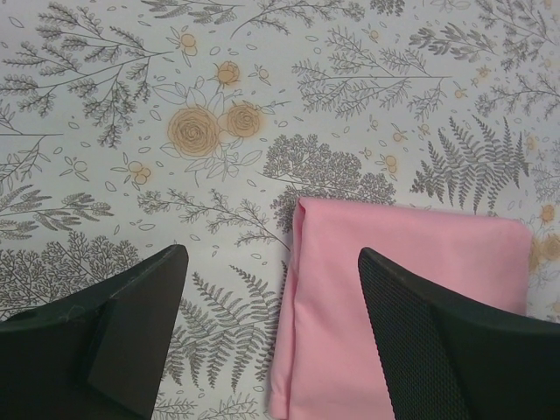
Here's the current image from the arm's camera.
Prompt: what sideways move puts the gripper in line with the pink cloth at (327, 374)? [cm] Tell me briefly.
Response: Roughly 4.4cm to the right.

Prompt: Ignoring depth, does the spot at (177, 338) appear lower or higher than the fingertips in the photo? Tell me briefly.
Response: In the photo, the spot at (177, 338) appears lower than the fingertips.

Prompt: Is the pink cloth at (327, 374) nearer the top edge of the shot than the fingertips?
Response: No.

